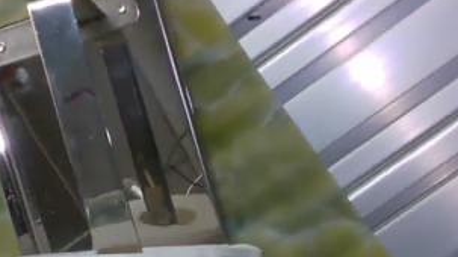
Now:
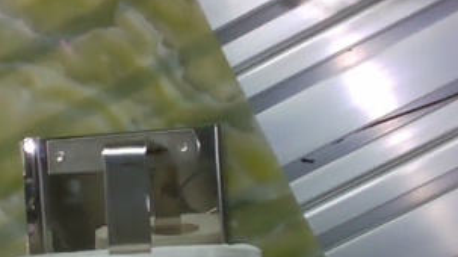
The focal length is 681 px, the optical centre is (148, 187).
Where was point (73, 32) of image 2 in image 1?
out of view
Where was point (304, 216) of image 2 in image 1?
[258, 71]
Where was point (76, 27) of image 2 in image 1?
out of view
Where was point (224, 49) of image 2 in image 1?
out of view
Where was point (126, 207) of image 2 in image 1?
[64, 57]
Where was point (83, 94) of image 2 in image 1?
out of view
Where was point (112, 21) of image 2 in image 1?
out of view
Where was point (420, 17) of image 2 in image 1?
out of view
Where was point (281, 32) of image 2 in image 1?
out of view
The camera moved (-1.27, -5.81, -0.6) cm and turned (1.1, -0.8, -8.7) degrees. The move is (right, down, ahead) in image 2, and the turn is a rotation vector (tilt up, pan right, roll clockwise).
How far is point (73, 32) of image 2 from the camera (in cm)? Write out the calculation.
Same point in image 1: out of view, so can't triangulate
Depth by eye ≈ 36.0 cm
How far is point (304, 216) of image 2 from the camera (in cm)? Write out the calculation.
Same point in image 1: (258, 71)
Lens distortion: small
With the camera's turn undone = (258, 71) rotated by (-1.1, 0.8, 8.7) degrees = (283, 103)
Parallax in y = 103 − 216 = -113 px
Pixels from centre = 103 − 187 = -84 px
Depth = (focal length × move down − pixels from centre × move ahead) ÷ parallax = (681 × (-5.81) − (-84) × (-0.6)) ÷ (-113) = (-3956.61 − 50.4) ÷ (-113) = -4007.01 ÷ (-113) = 35.5 cm
